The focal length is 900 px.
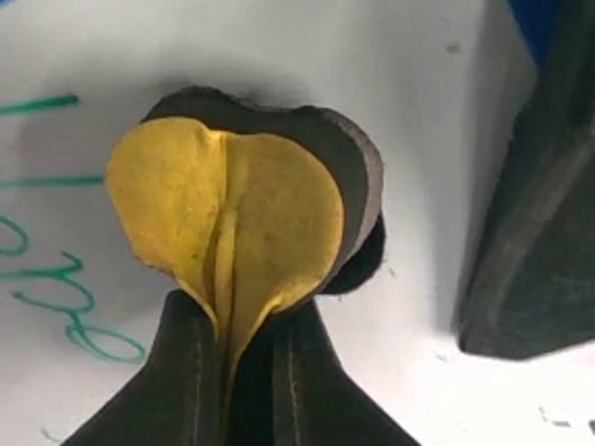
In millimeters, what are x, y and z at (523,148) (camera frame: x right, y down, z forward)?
(31, -10, 123)

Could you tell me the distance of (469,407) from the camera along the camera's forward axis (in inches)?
6.99

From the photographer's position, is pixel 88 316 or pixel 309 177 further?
pixel 88 316

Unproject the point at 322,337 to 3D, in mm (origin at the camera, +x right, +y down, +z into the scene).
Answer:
(3, 15, 121)

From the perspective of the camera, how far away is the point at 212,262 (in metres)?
0.120

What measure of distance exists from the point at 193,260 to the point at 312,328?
0.75 inches

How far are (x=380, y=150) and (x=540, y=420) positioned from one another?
71 millimetres

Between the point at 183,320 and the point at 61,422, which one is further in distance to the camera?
the point at 61,422

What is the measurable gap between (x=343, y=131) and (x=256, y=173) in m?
0.018

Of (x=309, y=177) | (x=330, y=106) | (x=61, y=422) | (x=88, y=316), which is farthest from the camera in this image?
(x=61, y=422)

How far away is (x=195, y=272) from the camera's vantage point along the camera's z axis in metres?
0.120

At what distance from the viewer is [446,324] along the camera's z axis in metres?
0.163

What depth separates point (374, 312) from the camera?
0.164m

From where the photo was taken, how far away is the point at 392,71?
13.1cm

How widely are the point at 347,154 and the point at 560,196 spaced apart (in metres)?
0.029

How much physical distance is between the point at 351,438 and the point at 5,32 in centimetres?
8.5

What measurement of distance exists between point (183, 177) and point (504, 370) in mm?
80

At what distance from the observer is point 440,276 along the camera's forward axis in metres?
0.156

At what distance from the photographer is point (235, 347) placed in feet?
0.388

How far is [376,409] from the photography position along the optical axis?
0.096 meters

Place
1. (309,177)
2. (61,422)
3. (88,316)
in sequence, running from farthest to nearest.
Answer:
(61,422), (88,316), (309,177)

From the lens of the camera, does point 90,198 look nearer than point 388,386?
Yes

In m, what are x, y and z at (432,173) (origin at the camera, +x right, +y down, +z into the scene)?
(0.021, -0.008, 0.141)
